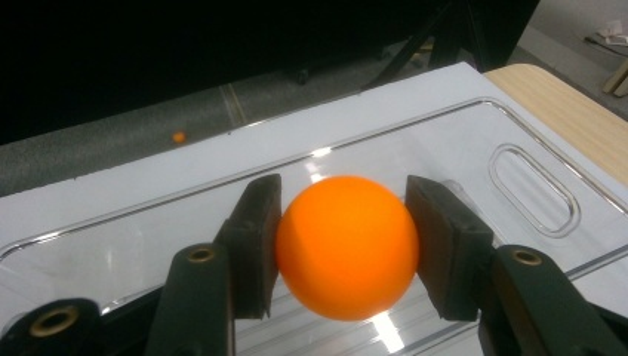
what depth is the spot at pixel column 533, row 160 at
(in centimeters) 16.9 centimeters
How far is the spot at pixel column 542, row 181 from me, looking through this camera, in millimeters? 231 millimeters
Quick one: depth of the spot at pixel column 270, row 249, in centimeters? 7.8 centimeters
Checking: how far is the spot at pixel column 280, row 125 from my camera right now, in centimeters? 28.0 centimeters
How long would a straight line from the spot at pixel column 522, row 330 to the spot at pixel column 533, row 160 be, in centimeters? 14.6 centimeters
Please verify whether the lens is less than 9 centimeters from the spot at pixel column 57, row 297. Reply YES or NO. NO
